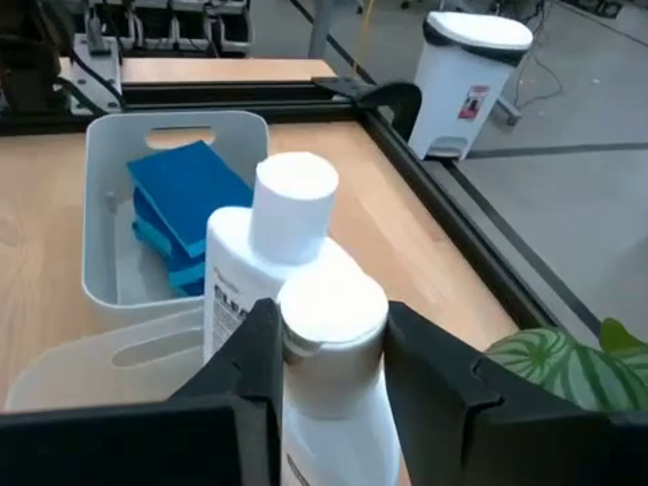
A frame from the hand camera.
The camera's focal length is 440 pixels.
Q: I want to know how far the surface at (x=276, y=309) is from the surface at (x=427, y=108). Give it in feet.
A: 6.6 ft
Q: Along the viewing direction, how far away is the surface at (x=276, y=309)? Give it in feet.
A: 0.3 ft
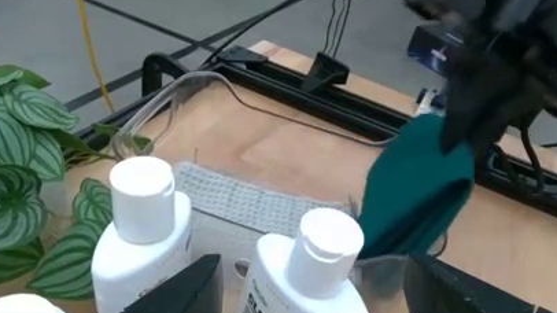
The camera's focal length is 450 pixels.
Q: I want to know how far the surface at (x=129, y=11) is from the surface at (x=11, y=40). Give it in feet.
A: 2.8 ft
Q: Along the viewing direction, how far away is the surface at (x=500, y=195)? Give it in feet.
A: 1.8 ft
